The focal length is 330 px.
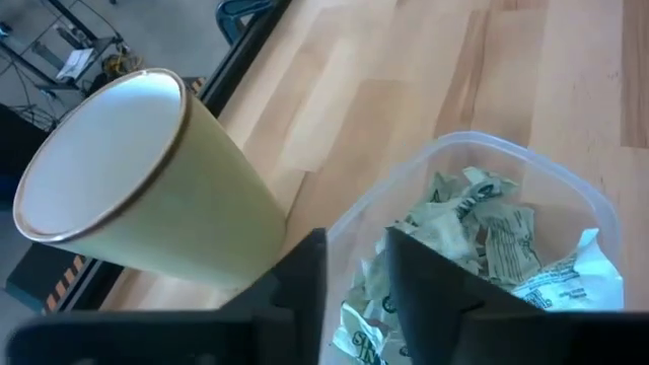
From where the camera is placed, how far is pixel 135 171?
129 mm

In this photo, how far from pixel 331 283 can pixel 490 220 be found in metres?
0.095

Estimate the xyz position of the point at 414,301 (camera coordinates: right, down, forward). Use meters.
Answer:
(0.021, 0.028, 0.079)

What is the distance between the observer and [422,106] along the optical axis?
0.245 meters

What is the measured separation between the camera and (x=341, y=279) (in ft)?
0.639

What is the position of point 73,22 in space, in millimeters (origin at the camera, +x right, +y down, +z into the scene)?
(-1960, -1258, 2508)

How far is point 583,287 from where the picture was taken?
0.109m

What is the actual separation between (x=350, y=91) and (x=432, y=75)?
0.222 feet

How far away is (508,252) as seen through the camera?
0.513ft

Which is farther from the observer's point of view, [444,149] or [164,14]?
[164,14]

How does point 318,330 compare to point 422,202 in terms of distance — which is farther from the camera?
point 422,202

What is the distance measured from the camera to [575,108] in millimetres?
202

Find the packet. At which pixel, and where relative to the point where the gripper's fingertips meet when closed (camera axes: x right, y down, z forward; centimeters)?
[353, 323], offset (0.3, 5.2, 5.9)

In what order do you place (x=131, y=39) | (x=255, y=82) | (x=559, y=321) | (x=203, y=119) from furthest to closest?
1. (x=131, y=39)
2. (x=255, y=82)
3. (x=203, y=119)
4. (x=559, y=321)

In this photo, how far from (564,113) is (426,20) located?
0.488 ft

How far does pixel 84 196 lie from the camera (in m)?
0.133

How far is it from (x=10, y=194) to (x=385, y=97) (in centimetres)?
242.4

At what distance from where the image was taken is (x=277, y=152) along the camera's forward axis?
0.274 metres
